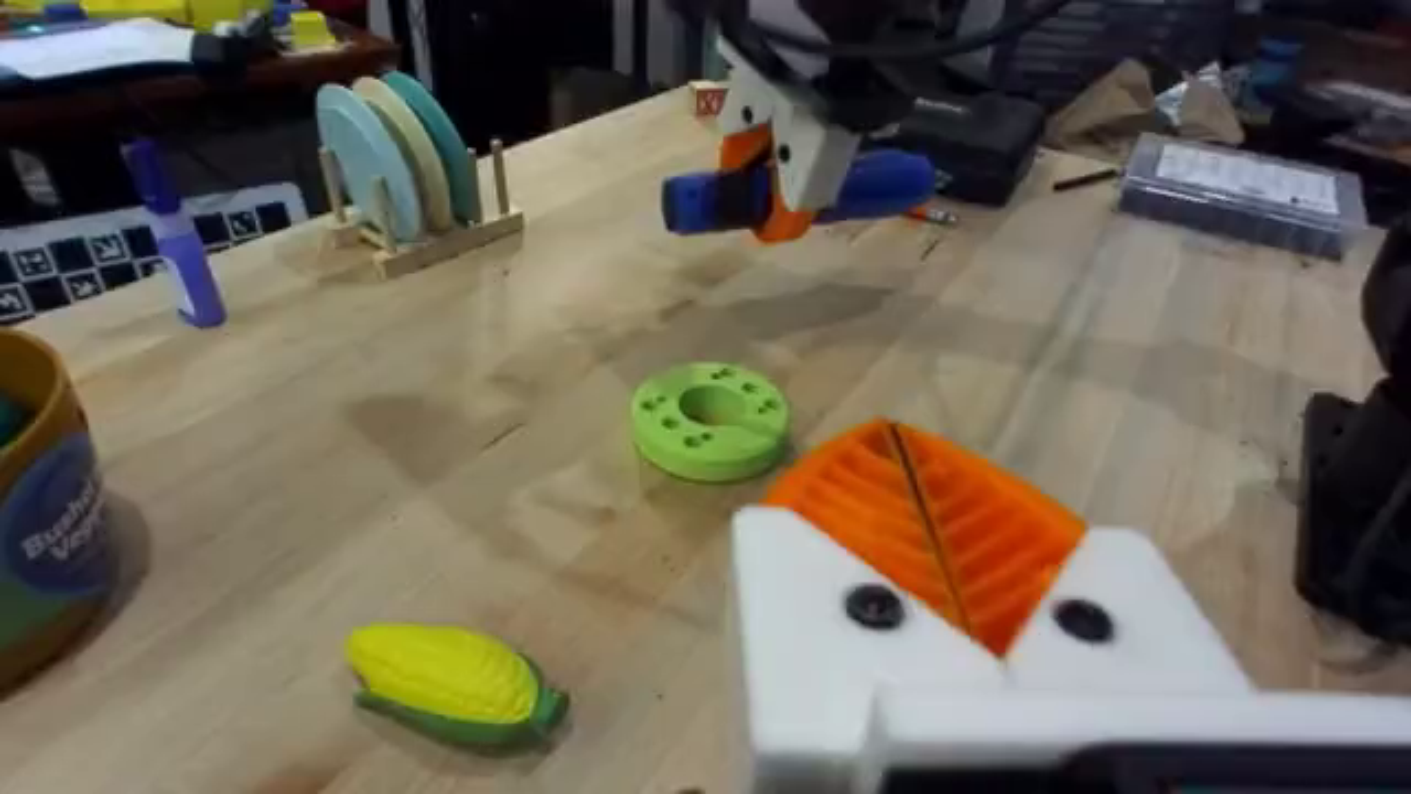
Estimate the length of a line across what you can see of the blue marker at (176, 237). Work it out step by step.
Actual size ~ 11.7 cm
Opposite edges: (142, 140), (208, 327)
Size in pixels = sqrt((208 - 142)**2 + (327 - 140)**2) = 198 px
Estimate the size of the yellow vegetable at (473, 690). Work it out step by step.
Actual size ~ 8.8 cm
Opposite edges: (348, 653), (561, 717)
Size in pixels = sqrt((561 - 348)**2 + (717 - 653)**2) = 222 px
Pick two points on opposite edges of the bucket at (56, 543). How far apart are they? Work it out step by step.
Actual size ~ 11.7 cm
Opposite edges: (57, 358), (57, 653)
Size in pixels = 653 - 358 = 295 px
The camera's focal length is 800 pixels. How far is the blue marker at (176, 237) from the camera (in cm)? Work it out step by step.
Distance = focal length * actual size / size in pixels = 800 * 11.7 / 198 = 47.3 cm
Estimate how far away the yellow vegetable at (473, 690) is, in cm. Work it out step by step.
Distance = focal length * actual size / size in pixels = 800 * 8.8 / 222 = 31.7 cm
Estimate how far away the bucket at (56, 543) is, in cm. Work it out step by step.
Distance = focal length * actual size / size in pixels = 800 * 11.7 / 295 = 31.7 cm
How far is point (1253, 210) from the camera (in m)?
0.711
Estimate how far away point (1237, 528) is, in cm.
42.5
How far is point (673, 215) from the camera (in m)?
0.482
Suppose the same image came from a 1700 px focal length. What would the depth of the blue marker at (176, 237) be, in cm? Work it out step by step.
Distance = focal length * actual size / size in pixels = 1700 * 11.7 / 198 = 100.5 cm
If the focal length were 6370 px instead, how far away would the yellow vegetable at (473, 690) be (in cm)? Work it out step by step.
Distance = focal length * actual size / size in pixels = 6370 * 8.8 / 222 = 252.5 cm
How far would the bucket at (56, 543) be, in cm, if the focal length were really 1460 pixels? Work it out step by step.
Distance = focal length * actual size / size in pixels = 1460 * 11.7 / 295 = 57.9 cm
